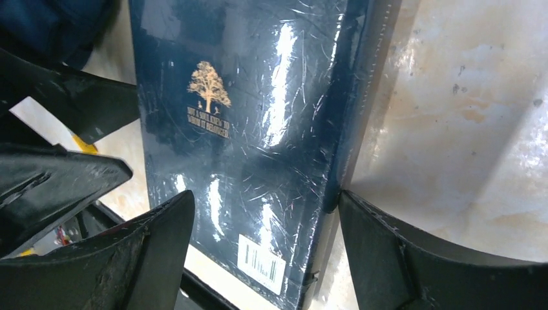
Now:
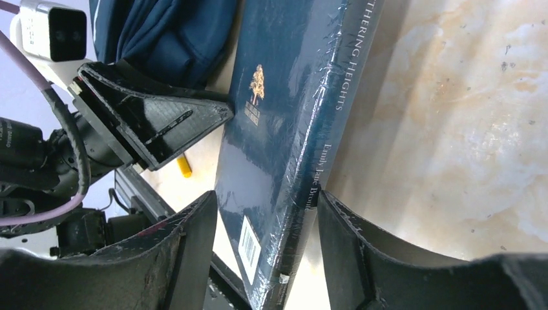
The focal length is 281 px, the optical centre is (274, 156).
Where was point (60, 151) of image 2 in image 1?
out of view
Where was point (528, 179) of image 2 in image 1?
[462, 206]
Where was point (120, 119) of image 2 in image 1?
out of view
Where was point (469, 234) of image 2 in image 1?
hidden
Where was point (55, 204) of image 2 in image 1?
out of view
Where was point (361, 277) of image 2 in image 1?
on the gripper
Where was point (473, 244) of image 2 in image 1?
hidden
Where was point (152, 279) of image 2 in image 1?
on the gripper
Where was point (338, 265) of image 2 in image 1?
on the gripper
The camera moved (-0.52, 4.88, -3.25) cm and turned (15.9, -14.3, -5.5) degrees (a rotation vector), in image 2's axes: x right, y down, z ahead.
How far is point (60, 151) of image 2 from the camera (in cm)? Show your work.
Same point in image 1: out of view, so can't triangulate
Estimated depth ≈ 25.9 cm
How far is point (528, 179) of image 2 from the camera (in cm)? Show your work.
Same point in image 1: (462, 206)
Lens distortion: small
Corrected for the turn = (462, 206) rotated by (-15.9, 14.3, 5.5) degrees = (610, 350)
Parallax in y = 350 − 179 = 171 px
Pixels from centre = 350 − 156 = 194 px
Depth = (focal length × move down − pixels from centre × move ahead) ÷ parallax = (281 × 4.88 − 194 × (-3.25)) ÷ 171 = (1371.28 − (-630.5)) ÷ 171 = 2001.78 ÷ 171 = 11.7 cm
